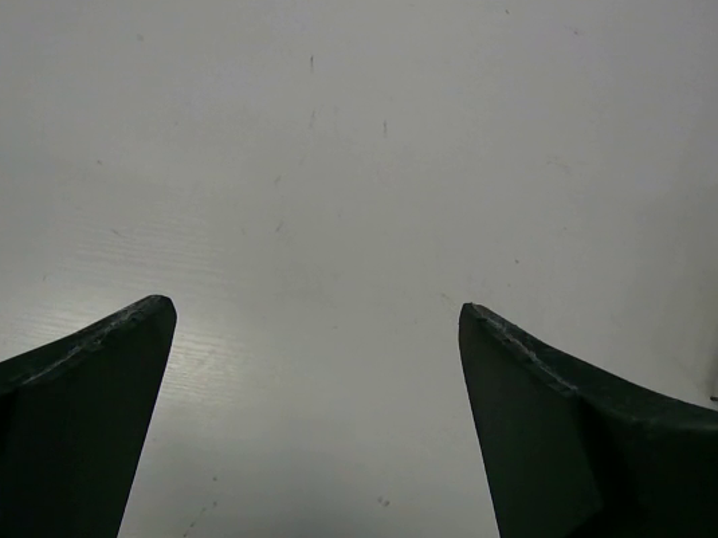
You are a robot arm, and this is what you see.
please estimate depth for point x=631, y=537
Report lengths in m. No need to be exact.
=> 0.07 m
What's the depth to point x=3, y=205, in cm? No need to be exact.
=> 35 cm
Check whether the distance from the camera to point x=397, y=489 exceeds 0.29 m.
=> yep
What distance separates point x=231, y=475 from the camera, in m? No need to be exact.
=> 0.35 m
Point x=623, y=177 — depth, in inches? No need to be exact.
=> 20 in
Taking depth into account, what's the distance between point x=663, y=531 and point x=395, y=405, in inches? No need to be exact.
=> 13 in
